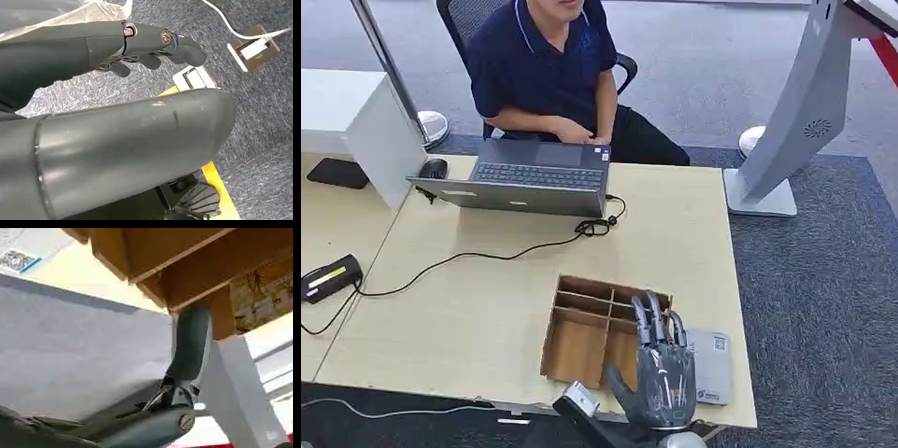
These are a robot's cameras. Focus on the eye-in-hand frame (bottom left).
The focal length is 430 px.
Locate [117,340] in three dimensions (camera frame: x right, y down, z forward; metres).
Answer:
(-0.168, 0.013, 2.747)

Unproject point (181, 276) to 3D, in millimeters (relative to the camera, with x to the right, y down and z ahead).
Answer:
(19, -33, 232)

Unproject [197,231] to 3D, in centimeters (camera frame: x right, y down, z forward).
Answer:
(2.4, -5.1, 20.1)

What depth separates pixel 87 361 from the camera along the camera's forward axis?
9.450ft

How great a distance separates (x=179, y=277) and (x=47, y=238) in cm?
12.0

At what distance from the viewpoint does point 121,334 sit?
105.99 inches

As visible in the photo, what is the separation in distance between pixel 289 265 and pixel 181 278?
0.061 metres

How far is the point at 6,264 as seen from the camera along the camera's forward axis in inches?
12.94

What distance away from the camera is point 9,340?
236.7 cm

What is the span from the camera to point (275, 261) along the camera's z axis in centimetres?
20.3

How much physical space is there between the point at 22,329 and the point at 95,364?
2.447 ft

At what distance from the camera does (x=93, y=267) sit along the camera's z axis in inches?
16.04

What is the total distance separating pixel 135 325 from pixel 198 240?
243.9cm

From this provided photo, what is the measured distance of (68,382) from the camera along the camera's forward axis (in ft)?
10.105

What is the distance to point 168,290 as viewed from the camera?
235 mm

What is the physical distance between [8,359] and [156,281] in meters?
2.433

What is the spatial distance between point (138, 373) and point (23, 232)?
3.072 m

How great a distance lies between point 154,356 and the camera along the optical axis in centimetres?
318.2
